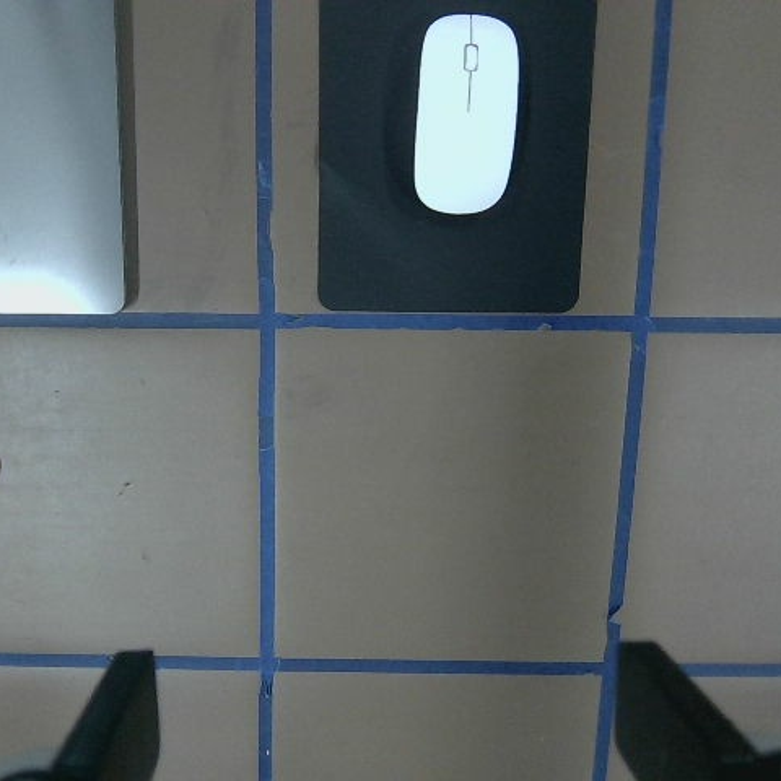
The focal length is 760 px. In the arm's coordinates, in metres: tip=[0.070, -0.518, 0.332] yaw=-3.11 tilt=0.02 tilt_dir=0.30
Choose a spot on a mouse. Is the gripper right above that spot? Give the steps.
Mouse: pixel (469, 56)
Spot straight below the gripper: (354, 418)
Offset right in the picture ~ 0.069 m
Offset up in the picture ~ 0.216 m
Picture right, in the arm's axes = (cos(yaw), sin(yaw)) = (cos(-3.11), sin(-3.11)) = (-1.000, -0.032)
Picture up, in the arm's axes = (-sin(yaw), cos(yaw)) = (0.032, -1.000)
Move = offset right * picture right + offset up * picture up = 0.069 * (-1.000, -0.032) + 0.216 * (0.032, -1.000) = (-0.062, -0.218) m
Target = tip + move = (0.070, -0.518) + (-0.062, -0.218) = (0.008, -0.736) m
Distance to move = sqrt((-0.062)**2 + (-0.218)**2) = 0.227 m
Lined up (within 0.02 m)? 0.227 >= 0.02, so no
